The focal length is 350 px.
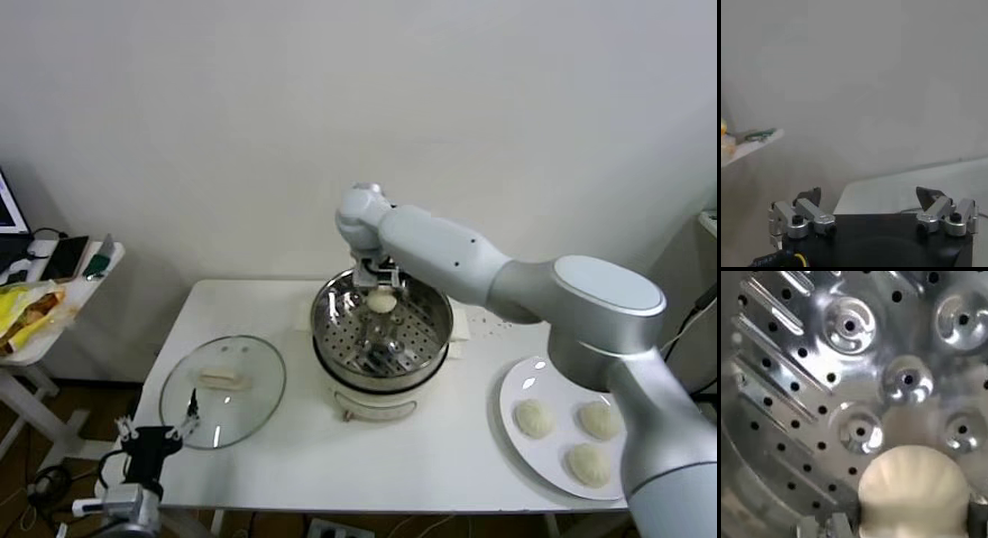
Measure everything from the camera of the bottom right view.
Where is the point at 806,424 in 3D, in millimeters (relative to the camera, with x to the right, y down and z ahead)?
(-32, 14, 250)

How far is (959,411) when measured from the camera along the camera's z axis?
224 mm

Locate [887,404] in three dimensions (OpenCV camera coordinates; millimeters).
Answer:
(23, 1, 233)

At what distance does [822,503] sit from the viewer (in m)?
0.28

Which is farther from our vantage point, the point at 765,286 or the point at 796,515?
the point at 796,515

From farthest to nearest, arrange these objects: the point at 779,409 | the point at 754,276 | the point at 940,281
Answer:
the point at 779,409
the point at 754,276
the point at 940,281

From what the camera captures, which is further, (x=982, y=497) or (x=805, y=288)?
(x=982, y=497)

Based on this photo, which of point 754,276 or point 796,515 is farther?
point 796,515

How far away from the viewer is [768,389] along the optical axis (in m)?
0.25

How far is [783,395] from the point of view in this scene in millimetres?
247

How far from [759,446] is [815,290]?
0.377ft

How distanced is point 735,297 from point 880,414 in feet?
0.38

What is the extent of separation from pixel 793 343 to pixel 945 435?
0.384 ft

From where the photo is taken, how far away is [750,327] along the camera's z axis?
0.777 ft

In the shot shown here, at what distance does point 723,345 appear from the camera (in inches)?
9.45

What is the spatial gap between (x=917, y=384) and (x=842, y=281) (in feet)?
0.25

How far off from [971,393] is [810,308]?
11.4cm

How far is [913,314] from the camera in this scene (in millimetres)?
212

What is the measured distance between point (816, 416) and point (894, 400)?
56mm

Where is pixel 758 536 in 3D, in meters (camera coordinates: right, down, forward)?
(-0.062, 0.087, 0.234)

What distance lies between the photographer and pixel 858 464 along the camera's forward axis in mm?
255

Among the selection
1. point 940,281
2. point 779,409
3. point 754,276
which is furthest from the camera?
point 779,409

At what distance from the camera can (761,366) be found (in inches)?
9.60
